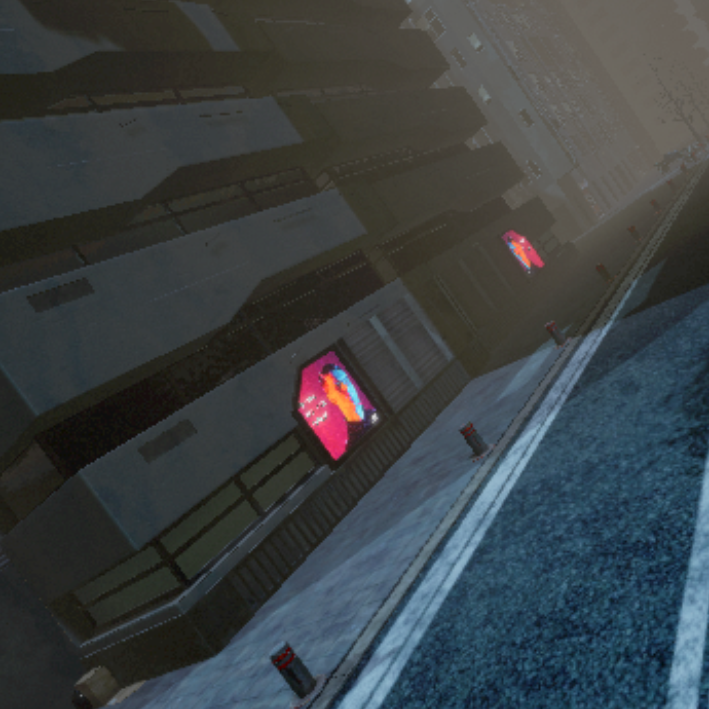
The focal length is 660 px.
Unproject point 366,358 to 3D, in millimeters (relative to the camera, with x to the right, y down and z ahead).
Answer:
(339, 93, 15651)

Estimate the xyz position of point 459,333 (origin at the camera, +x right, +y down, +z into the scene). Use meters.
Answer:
(3.08, -0.60, 18.85)

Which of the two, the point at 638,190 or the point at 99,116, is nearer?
the point at 99,116

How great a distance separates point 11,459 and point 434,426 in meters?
8.71

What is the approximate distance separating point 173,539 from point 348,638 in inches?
183

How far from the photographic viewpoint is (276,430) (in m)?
13.0

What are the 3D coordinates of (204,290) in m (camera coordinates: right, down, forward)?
(-2.96, -1.28, 13.41)

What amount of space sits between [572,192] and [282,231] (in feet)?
116

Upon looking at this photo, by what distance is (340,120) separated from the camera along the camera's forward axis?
2103 cm

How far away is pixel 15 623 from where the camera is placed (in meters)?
12.3

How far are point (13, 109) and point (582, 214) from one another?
38682 millimetres

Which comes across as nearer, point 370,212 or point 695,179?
point 370,212

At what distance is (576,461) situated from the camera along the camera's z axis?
7.79m

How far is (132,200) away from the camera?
13287 mm

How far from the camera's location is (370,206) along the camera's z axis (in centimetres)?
1894

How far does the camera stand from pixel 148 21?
16185mm

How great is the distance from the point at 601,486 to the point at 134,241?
11.4m

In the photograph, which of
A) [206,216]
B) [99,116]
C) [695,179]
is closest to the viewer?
[99,116]

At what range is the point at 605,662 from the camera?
4.25 meters

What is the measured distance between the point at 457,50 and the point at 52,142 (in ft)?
125

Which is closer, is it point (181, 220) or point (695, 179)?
point (181, 220)

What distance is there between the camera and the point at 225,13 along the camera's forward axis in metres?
18.4

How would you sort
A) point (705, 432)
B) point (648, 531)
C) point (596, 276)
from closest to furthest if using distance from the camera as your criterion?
1. point (648, 531)
2. point (705, 432)
3. point (596, 276)
